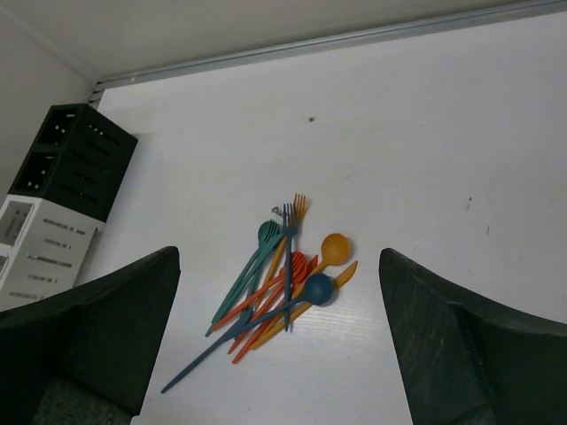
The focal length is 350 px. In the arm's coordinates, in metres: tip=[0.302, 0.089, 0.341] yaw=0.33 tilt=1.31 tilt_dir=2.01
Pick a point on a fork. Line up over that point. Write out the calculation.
Fork: pixel (290, 229)
Spot straight below the gripper: (390, 326)
Gap right in the image ~ -0.126 m
Gap up in the image ~ 0.138 m
Image right, in the arm's axes = (cos(yaw), sin(yaw)) = (cos(0.33), sin(0.33)) = (0.946, 0.324)
Image up, in the arm's axes = (-sin(yaw), cos(yaw)) = (-0.324, 0.946)
Move = gap right * image right + gap up * image up = -0.126 * (0.946, 0.324) + 0.138 * (-0.324, 0.946) = (-0.164, 0.090) m
Target = tip + move = (0.302, 0.089) + (-0.164, 0.090) = (0.138, 0.179) m
Length of the move = sqrt((-0.164)**2 + 0.090**2) = 0.187 m
Lined up before moving (within 0.02 m)? 0.187 >= 0.02, so no
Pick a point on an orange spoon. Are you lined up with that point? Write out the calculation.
Orange spoon: pixel (298, 258)
Spot straight below the gripper: (390, 326)
Gap right in the image ~ -0.113 m
Gap up in the image ~ 0.093 m
Image right, in the arm's axes = (cos(yaw), sin(yaw)) = (cos(0.33), sin(0.33)) = (0.946, 0.324)
Image up, in the arm's axes = (-sin(yaw), cos(yaw)) = (-0.324, 0.946)
Move = gap right * image right + gap up * image up = -0.113 * (0.946, 0.324) + 0.093 * (-0.324, 0.946) = (-0.137, 0.051) m
Target = tip + move = (0.302, 0.089) + (-0.137, 0.051) = (0.165, 0.140) m
Length of the move = sqrt((-0.137)**2 + 0.051**2) = 0.146 m
Lined up (within 0.02 m)? 0.146 >= 0.02, so no
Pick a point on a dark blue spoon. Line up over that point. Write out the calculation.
Dark blue spoon: pixel (317, 289)
Spot straight below the gripper: (390, 326)
Gap right in the image ~ -0.085 m
Gap up in the image ~ 0.046 m
Image right, in the arm's axes = (cos(yaw), sin(yaw)) = (cos(0.33), sin(0.33)) = (0.946, 0.324)
Image up, in the arm's axes = (-sin(yaw), cos(yaw)) = (-0.324, 0.946)
Move = gap right * image right + gap up * image up = -0.085 * (0.946, 0.324) + 0.046 * (-0.324, 0.946) = (-0.095, 0.016) m
Target = tip + move = (0.302, 0.089) + (-0.095, 0.016) = (0.207, 0.105) m
Length of the move = sqrt((-0.095)**2 + 0.016**2) = 0.096 m
Lined up before moving (within 0.02 m)? 0.096 >= 0.02, so no
